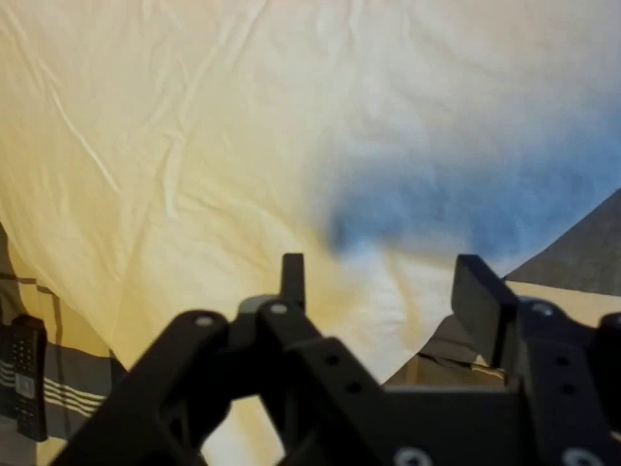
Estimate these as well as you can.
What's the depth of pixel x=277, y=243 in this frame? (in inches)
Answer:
approx. 7.9 in
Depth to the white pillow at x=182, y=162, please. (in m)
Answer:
approx. 0.201 m
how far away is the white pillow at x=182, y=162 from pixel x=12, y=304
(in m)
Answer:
approx. 0.591 m
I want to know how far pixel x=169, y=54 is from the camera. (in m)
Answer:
approx. 0.190 m
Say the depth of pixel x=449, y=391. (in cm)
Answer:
approx. 9.8 cm
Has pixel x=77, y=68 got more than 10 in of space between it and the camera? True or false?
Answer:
false
